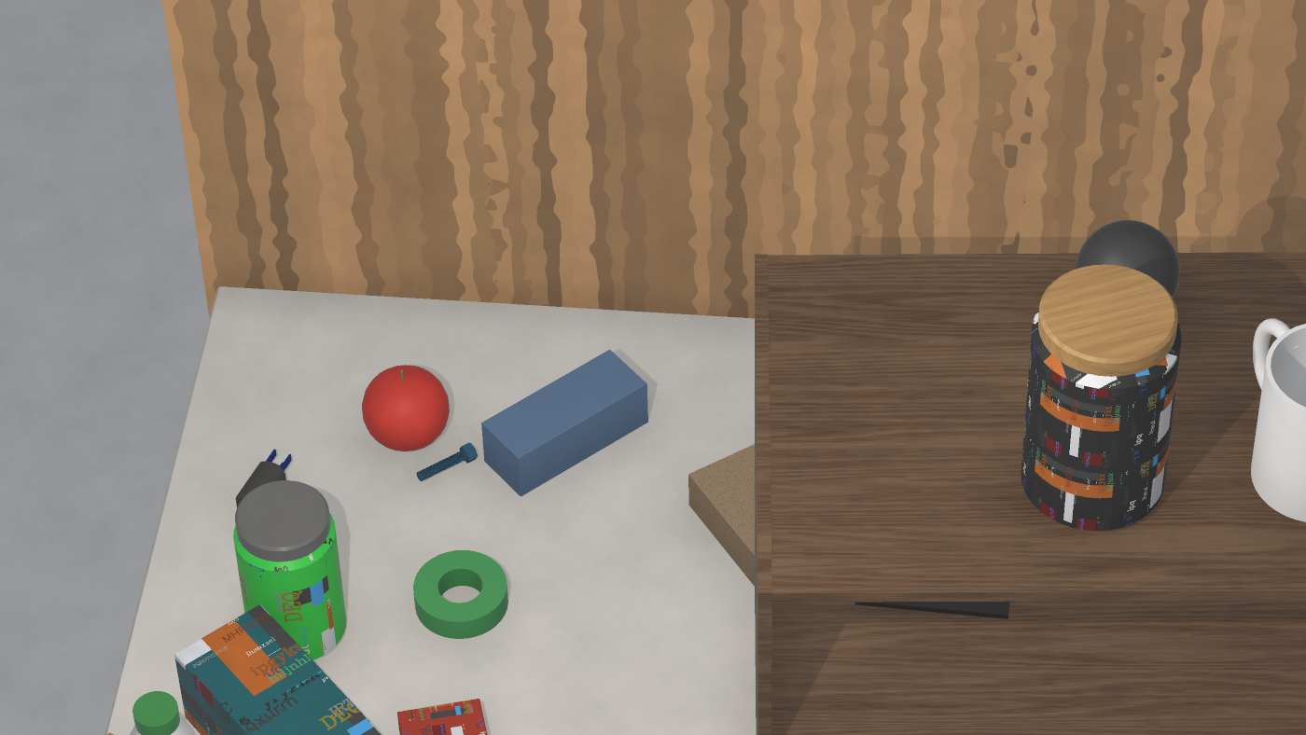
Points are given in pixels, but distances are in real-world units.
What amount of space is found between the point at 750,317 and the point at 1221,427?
2.035 ft

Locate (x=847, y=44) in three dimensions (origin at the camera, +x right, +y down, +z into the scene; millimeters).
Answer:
(139, -230, 2742)

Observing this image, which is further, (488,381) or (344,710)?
(488,381)

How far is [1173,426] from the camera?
240.8 cm

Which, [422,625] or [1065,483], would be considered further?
[422,625]

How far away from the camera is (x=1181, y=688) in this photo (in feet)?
8.125

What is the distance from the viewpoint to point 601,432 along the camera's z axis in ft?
9.353

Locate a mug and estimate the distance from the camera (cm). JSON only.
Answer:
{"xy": [1281, 418], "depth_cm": 230.5}

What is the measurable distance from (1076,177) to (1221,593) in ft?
1.865

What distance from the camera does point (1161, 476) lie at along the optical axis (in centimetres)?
234.1

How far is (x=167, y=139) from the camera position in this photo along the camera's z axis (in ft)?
13.277

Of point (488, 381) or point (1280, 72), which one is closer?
point (1280, 72)

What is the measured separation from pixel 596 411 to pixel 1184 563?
62.5 cm

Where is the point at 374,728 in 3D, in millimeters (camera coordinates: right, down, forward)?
(-188, 244, 2597)

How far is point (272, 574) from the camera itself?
2653mm

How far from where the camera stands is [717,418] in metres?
2.884

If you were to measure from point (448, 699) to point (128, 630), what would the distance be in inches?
37.32

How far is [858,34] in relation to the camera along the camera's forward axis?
273.4 cm
